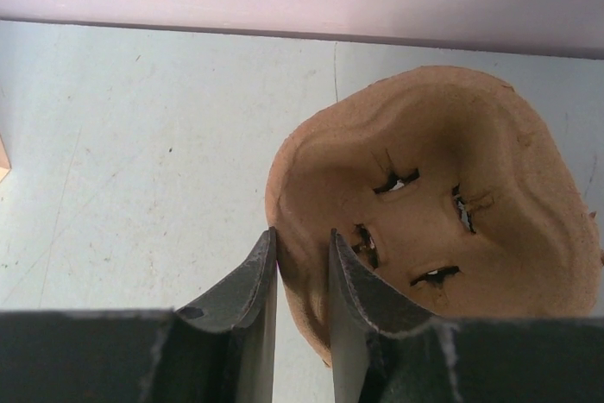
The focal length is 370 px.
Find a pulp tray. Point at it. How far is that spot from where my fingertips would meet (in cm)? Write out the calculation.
Where the fingertips would meet: pixel (304, 239), depth ≈ 14.9 cm
Pulp tray: pixel (457, 162), depth ≈ 14.9 cm
Forward = object depth - fingertip depth = 14.9 - 14.9 = 0.0 cm
Right of the fingertips ≈ 6.2 cm
Down from the fingertips ≈ -3.1 cm
Total distance = √(forward² + right² + down²) = √(0.0² + 6.2² + (-3.1)²) = 6.9 cm
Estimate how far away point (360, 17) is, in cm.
21.5
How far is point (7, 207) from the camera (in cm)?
38.0
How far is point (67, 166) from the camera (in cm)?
34.4
